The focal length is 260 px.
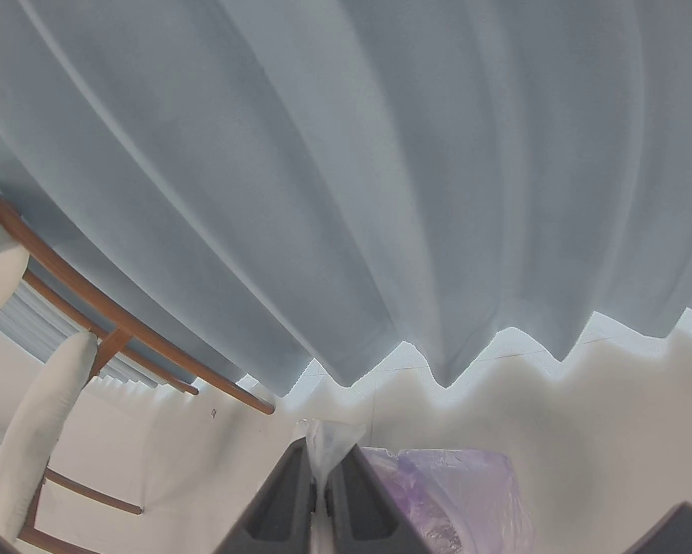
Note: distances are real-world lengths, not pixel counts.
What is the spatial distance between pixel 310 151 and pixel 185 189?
0.476 feet

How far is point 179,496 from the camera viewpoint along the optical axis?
46.6cm

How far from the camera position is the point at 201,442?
0.578 metres

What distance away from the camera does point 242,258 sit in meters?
0.306

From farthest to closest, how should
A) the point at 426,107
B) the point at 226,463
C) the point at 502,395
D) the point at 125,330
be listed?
the point at 226,463, the point at 502,395, the point at 125,330, the point at 426,107

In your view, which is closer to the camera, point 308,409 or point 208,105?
point 208,105

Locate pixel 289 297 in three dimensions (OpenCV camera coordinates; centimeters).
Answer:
(-7.9, 2.7, 35.8)

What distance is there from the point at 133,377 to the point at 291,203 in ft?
3.272

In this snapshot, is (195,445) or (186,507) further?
(195,445)

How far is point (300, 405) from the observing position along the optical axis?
554mm

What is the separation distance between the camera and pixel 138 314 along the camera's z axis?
1.157 feet

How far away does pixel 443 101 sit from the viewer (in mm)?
202

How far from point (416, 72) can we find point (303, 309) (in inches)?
12.39

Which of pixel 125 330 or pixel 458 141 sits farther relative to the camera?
pixel 125 330

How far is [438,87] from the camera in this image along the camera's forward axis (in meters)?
0.194

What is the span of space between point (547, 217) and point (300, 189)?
30.2cm

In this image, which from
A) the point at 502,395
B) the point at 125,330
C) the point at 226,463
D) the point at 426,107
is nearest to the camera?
the point at 426,107

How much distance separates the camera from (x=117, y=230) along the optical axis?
0.291 metres

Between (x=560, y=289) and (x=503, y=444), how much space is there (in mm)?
265

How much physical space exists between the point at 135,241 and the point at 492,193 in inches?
18.80

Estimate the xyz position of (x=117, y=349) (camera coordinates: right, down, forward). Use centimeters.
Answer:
(-38.8, 11.4, 33.1)

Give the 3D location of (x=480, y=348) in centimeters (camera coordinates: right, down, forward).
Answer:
(25.0, 12.6, 44.2)

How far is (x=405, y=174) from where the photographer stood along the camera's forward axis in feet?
0.719
